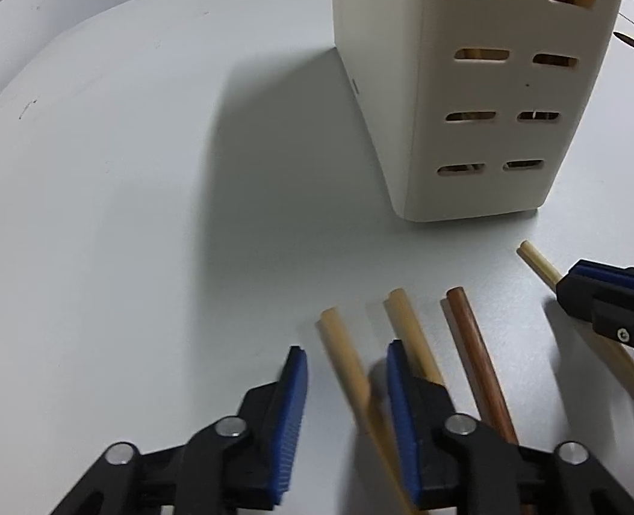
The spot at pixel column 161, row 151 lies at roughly 212 mm from the camera.
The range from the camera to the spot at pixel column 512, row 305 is 131 mm.
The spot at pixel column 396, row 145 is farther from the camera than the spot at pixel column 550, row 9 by 60 mm.
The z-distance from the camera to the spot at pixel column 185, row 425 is 118 mm.
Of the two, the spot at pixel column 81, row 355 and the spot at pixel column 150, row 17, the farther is the spot at pixel column 150, row 17.
